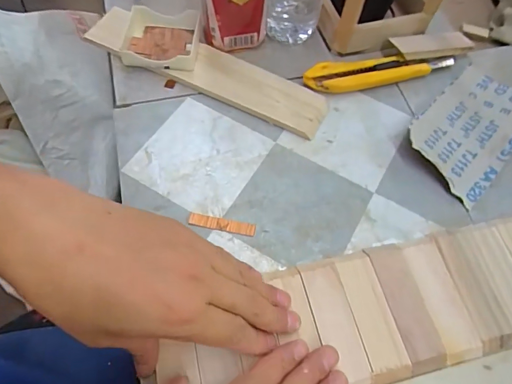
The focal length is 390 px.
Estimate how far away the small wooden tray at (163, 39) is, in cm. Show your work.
Edges: (122, 40), (199, 40)
True size across the view ≈ 8.2 cm
Apparent size = 199 - 122 = 77 px
Depth = focal length * true size / apparent size = 390 * 8.2 / 77 = 41.5 cm
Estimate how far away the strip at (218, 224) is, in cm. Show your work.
Edges: (188, 218), (255, 231)
True size across the view ≈ 5.9 cm
Apparent size = sqrt((255 - 188)^2 + (231 - 218)^2) = 68 px
Depth = focal length * true size / apparent size = 390 * 5.9 / 68 = 33.8 cm
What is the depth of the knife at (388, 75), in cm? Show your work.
Edges: (302, 78), (453, 65)
True size across the view ≈ 16.2 cm
Apparent size = sqrt((453 - 302)^2 + (78 - 65)^2) = 152 px
Depth = focal length * true size / apparent size = 390 * 16.2 / 152 = 41.6 cm
